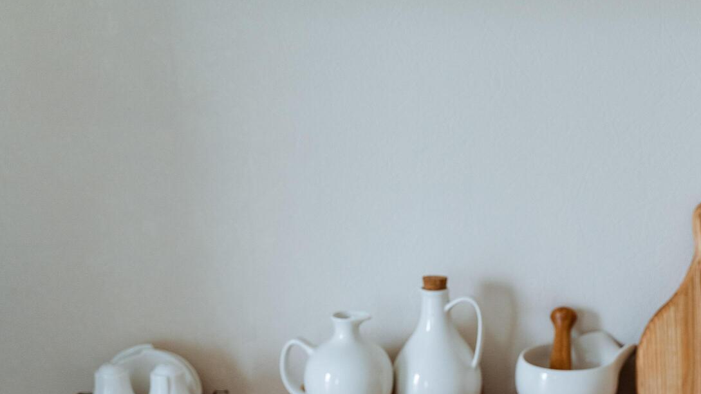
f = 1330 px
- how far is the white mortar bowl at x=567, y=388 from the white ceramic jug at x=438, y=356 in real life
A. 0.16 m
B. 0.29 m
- A
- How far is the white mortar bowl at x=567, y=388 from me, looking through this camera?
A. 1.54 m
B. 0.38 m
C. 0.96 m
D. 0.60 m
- A
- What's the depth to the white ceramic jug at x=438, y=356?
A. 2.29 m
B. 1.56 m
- B
